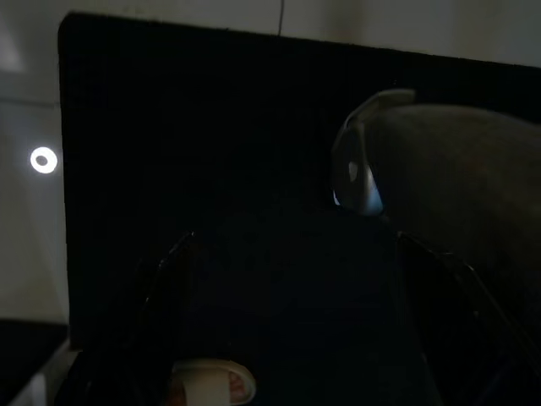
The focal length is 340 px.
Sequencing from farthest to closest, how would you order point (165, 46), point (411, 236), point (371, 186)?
1. point (165, 46)
2. point (371, 186)
3. point (411, 236)

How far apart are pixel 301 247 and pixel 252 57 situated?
23.4 cm

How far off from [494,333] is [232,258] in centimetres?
37.9

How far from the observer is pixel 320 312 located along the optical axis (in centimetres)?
46.1

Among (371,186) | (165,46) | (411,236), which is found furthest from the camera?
(165,46)

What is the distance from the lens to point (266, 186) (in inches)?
16.08

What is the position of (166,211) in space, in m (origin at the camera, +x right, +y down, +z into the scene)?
(-0.128, 0.010, 0.412)

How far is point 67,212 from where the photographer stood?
16.27 inches

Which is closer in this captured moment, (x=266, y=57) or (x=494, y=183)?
(x=494, y=183)

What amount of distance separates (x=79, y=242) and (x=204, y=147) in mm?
202

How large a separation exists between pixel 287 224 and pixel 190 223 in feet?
0.393

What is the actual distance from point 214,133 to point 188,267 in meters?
0.312

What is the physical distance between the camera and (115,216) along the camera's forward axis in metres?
0.412

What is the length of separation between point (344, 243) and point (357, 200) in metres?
0.135

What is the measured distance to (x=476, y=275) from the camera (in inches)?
2.91

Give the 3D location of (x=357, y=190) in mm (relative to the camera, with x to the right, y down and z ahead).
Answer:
(77, -11, 300)

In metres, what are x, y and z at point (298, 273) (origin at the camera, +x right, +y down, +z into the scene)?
(0.037, 0.091, 0.441)

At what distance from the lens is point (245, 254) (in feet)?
1.406

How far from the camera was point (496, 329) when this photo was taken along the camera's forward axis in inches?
2.48

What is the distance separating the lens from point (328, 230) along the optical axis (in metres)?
0.427

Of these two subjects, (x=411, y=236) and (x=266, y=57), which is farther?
(x=266, y=57)

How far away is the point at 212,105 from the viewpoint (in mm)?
386

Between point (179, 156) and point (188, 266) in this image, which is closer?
point (188, 266)
